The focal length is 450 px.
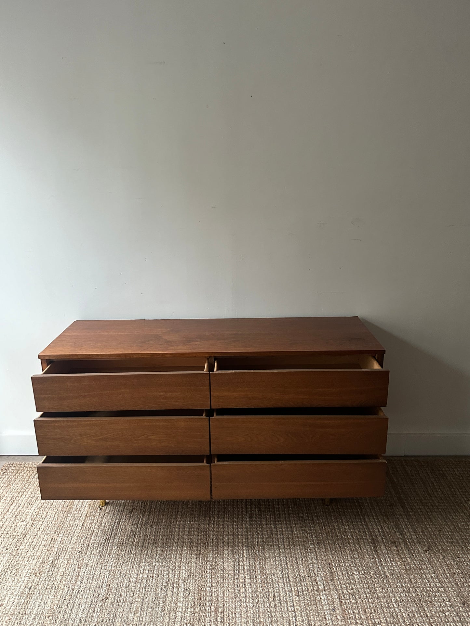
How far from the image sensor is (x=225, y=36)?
5.36 ft

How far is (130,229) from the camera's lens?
1822 mm

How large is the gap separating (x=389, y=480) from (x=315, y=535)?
47cm

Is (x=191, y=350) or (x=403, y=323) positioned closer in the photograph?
(x=191, y=350)

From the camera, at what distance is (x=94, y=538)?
1.64m

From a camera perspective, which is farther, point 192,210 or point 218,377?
point 192,210

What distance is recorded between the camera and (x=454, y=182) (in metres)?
1.77

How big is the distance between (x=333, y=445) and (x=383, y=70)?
1.38 m

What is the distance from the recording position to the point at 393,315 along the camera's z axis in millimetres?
1920

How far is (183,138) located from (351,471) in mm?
1377

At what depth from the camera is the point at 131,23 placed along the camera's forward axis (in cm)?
162

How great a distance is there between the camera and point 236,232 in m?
1.82

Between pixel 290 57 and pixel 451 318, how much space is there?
1.23m

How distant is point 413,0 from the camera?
1.60 meters

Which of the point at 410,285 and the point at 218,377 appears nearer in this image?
the point at 218,377

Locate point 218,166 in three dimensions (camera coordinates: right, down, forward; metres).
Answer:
(-0.06, -0.57, 1.76)

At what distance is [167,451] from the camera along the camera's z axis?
1583mm

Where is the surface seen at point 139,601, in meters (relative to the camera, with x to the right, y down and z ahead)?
(-0.29, 0.89, 1.39)

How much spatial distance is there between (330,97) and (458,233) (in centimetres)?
74

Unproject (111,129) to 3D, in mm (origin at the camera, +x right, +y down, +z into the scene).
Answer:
(-473, -702, 1725)

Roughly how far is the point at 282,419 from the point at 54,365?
32.7 inches
